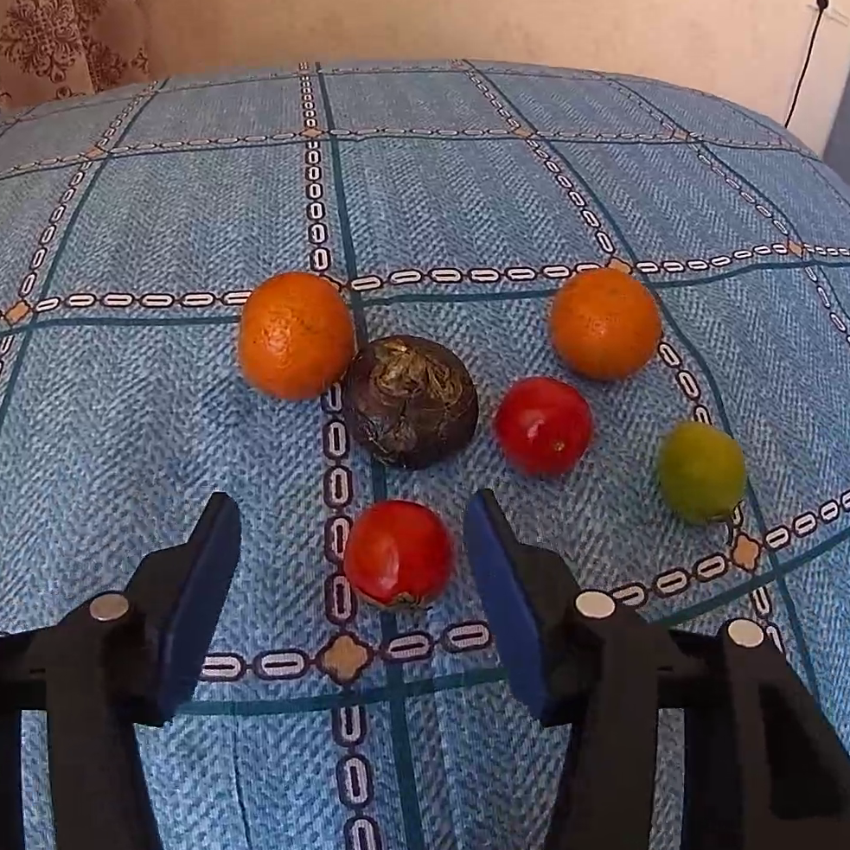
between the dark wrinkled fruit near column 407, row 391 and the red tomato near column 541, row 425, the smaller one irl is the red tomato.
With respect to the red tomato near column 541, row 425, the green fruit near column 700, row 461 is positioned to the right in the frame.
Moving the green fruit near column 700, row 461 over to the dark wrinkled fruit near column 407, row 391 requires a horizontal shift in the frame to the left.
